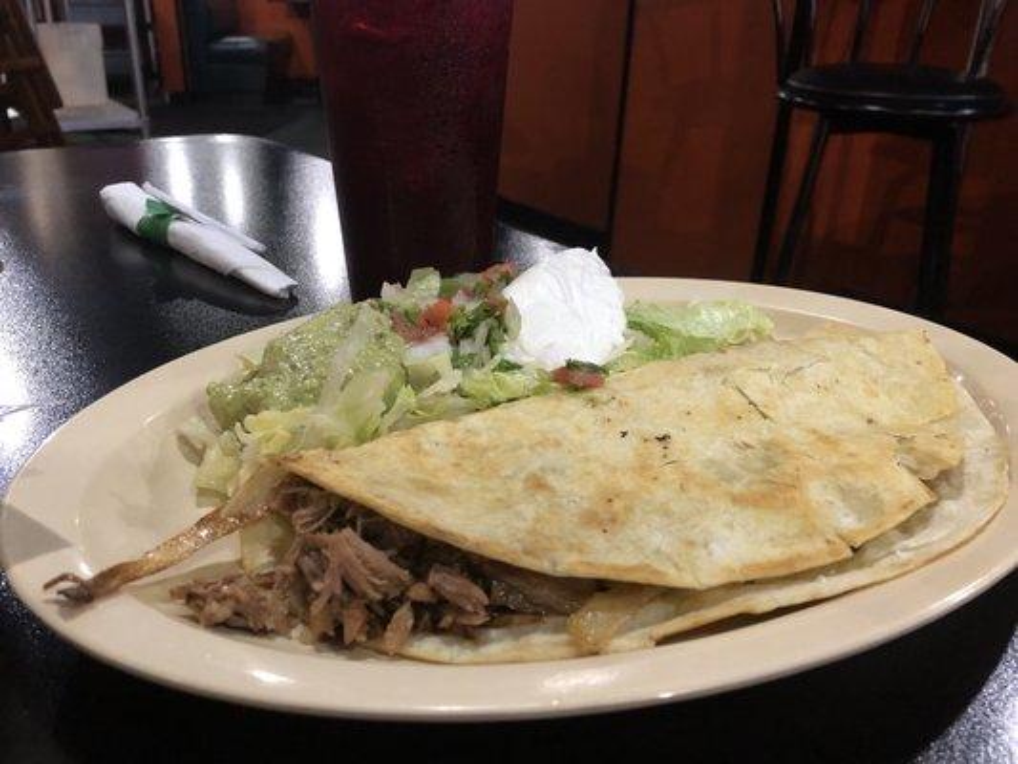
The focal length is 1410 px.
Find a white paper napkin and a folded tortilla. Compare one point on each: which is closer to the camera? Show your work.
White paper napkin: pixel (191, 239), depth ~ 71.1 cm
Folded tortilla: pixel (678, 465), depth ~ 46.3 cm
Compare the depths: 46.3 < 71.1
Answer: folded tortilla
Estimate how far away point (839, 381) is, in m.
0.520
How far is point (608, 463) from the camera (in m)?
0.465
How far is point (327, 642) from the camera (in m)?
0.421
